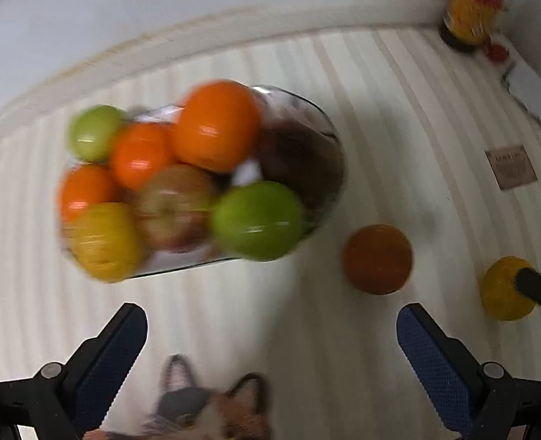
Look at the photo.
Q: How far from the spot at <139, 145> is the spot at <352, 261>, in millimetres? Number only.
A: 191
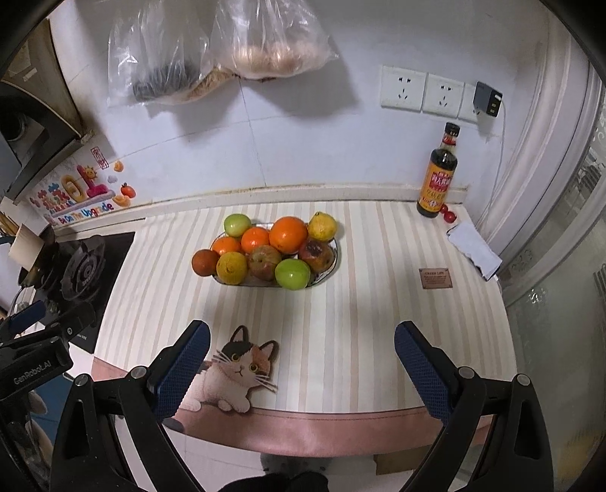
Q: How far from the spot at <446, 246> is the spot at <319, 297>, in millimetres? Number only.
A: 320
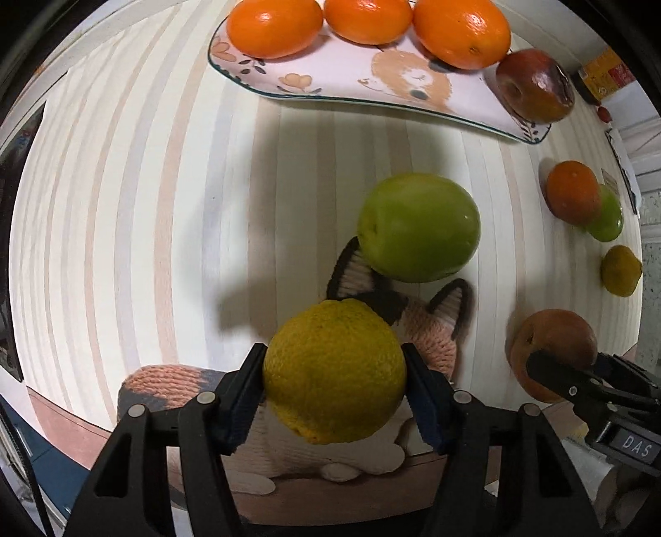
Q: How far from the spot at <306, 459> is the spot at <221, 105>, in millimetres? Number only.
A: 243
